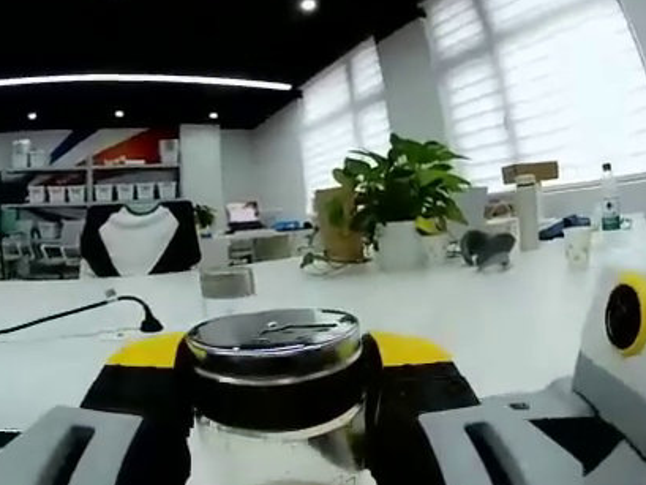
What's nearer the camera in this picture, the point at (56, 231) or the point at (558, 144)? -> The point at (558, 144)
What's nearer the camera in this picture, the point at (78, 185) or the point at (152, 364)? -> The point at (152, 364)
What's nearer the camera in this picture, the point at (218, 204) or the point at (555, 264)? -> The point at (555, 264)
